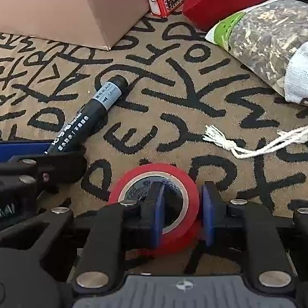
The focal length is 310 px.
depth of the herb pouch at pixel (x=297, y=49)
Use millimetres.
165
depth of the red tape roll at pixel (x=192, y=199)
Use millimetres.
136
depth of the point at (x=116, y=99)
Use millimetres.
226
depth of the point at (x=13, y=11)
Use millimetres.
299
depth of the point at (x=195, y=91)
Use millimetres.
214
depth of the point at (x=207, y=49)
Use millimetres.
240
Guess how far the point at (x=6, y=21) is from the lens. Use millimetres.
327
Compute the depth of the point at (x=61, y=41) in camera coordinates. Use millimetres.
298
